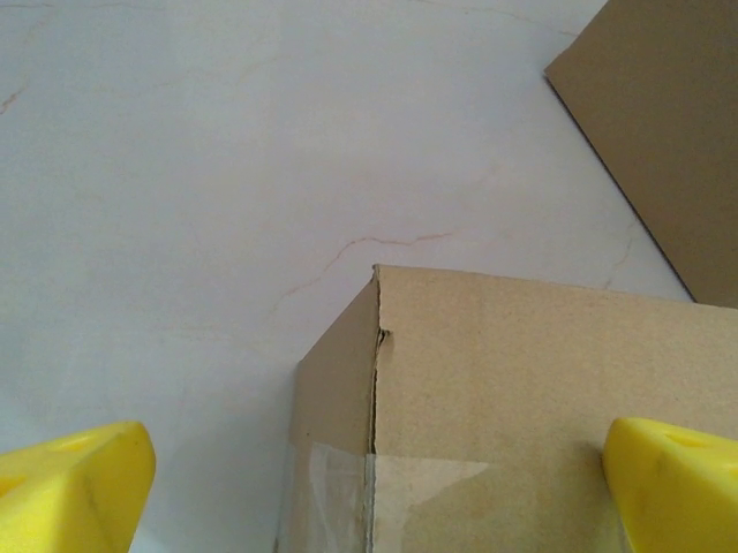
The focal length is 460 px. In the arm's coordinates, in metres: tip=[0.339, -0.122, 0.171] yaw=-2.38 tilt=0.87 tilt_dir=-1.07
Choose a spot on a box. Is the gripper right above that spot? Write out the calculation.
Box: pixel (459, 396)
Going straight down, the gripper lands at: (377, 444)
Offset right in the image ≈ 0.016 m
Offset up in the image ≈ 0.010 m
Image right, in the arm's axes = (cos(yaw), sin(yaw)) = (cos(-2.38), sin(-2.38)) = (-0.724, -0.690)
Image up, in the arm's axes = (-sin(yaw), cos(yaw)) = (0.690, -0.724)
Move = offset right * image right + offset up * image up = 0.016 * (-0.724, -0.690) + 0.010 * (0.690, -0.724) = (-0.005, -0.018) m
Target = tip + move = (0.339, -0.122) + (-0.005, -0.018) = (0.334, -0.140) m
Distance to move = sqrt((-0.005)^2 + (-0.018)^2) = 0.019 m
Lined up (within 0.02 m)? 0.019 < 0.02, so yes
